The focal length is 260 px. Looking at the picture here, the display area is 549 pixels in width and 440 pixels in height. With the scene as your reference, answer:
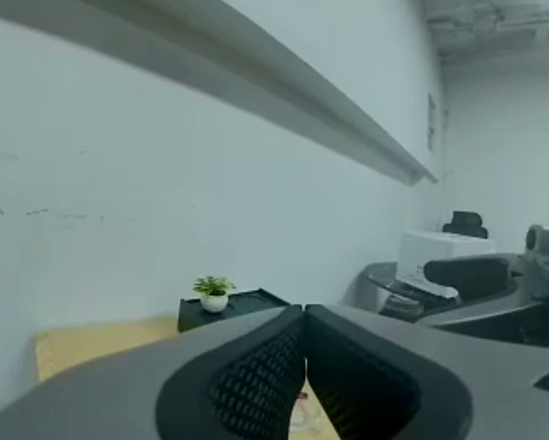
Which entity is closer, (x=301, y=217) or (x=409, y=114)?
(x=301, y=217)

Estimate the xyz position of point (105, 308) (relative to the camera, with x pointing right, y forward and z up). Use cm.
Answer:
(-38.3, 53.6, -20.8)

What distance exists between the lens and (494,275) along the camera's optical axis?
0.663ft

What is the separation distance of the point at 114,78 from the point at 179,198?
318 millimetres

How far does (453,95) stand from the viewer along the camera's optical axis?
2434mm

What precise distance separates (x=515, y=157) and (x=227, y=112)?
3.036 metres

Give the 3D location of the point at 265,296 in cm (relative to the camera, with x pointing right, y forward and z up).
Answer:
(-2.7, 71.9, -21.3)

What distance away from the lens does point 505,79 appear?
2.013 m

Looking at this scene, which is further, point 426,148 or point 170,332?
point 426,148

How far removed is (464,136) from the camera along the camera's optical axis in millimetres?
2405

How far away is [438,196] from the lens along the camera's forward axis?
2.605 m

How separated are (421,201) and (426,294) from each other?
1784 mm

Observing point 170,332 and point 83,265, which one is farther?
point 170,332

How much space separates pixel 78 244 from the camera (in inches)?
18.90

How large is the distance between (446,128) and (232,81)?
289.6 cm

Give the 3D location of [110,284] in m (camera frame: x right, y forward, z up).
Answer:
(-0.368, 0.539, -0.151)

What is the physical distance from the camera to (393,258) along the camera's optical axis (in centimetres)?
198.2

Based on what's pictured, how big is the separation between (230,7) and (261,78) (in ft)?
1.018

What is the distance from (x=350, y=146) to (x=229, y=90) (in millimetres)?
768

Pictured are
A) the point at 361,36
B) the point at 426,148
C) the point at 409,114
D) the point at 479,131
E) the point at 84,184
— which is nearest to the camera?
the point at 84,184

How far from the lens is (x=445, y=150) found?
8.381 feet

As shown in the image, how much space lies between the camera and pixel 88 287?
0.504m

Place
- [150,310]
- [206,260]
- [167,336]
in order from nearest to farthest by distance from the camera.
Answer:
[167,336], [150,310], [206,260]
